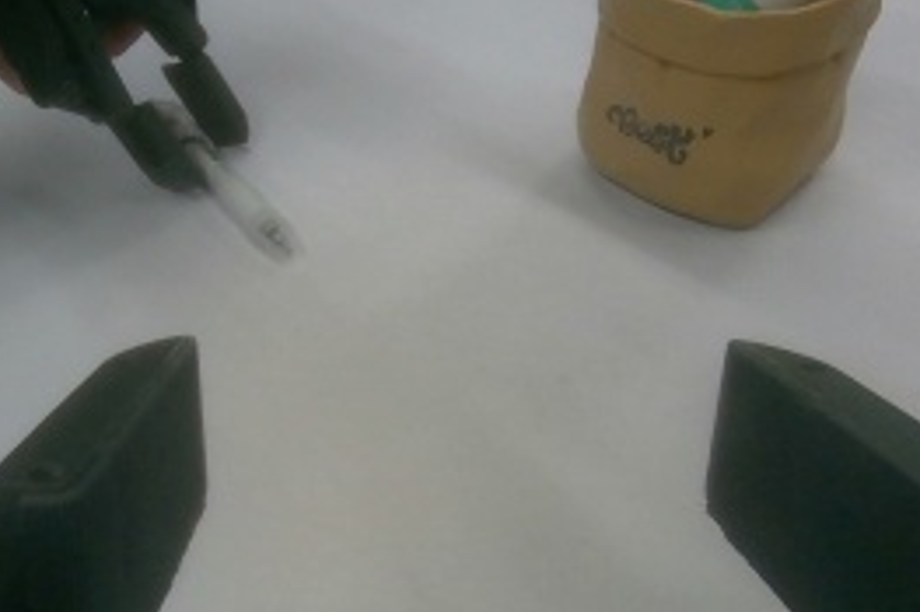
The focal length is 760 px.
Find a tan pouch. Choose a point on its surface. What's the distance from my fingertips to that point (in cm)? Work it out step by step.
Where the fingertips would meet: at (447, 376), depth ≈ 11.2 cm
Tan pouch: at (715, 85), depth ≈ 21.8 cm
Ahead = object depth - fingertip depth = 21.8 - 11.2 = 10.6 cm
Right of the fingertips ≈ 8.6 cm
Down from the fingertips ≈ -7.8 cm
Straight-line distance = √(ahead² + right² + down²) = √(10.6² + 8.6² + (-7.8)²) = 15.7 cm
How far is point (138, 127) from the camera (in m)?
0.299
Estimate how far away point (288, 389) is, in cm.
24.6
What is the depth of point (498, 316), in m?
0.249
